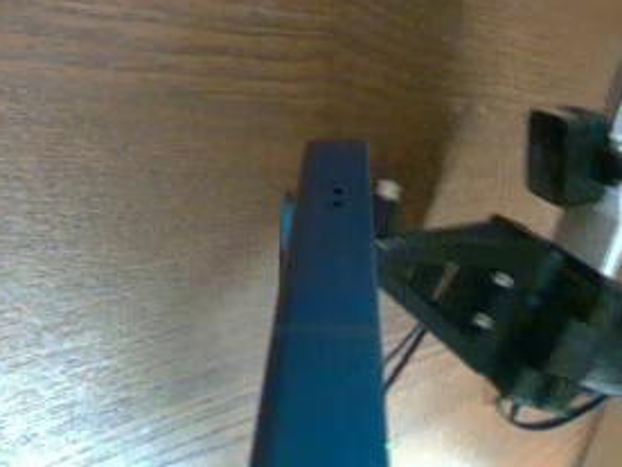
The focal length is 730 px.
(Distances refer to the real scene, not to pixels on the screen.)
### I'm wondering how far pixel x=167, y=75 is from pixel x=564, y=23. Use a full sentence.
The vector from pixel x=564, y=23 to pixel x=167, y=75 has a length of 31 cm.

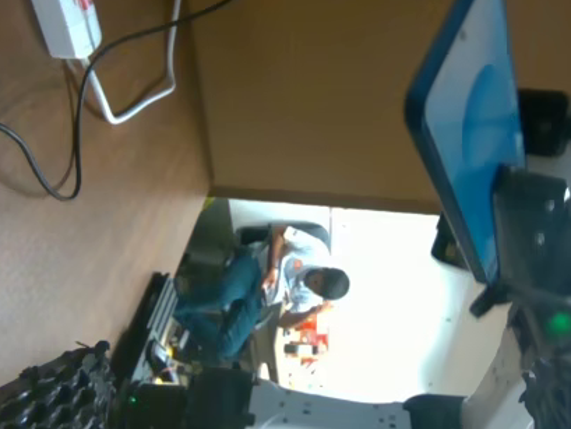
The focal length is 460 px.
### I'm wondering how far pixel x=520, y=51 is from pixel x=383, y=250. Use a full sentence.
The vector from pixel x=383, y=250 to pixel x=520, y=51 has a length of 234 cm.

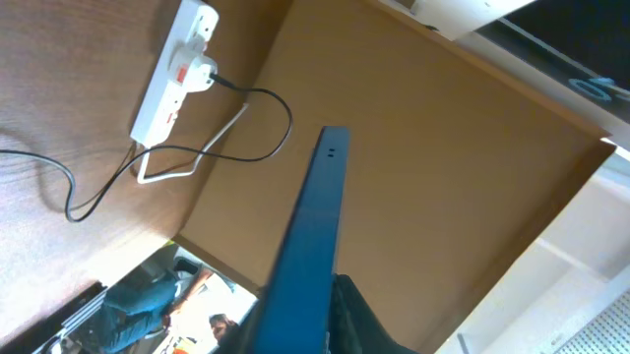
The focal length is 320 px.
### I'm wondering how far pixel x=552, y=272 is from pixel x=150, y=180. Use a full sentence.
The vector from pixel x=150, y=180 to pixel x=552, y=272 has a length of 276 cm.

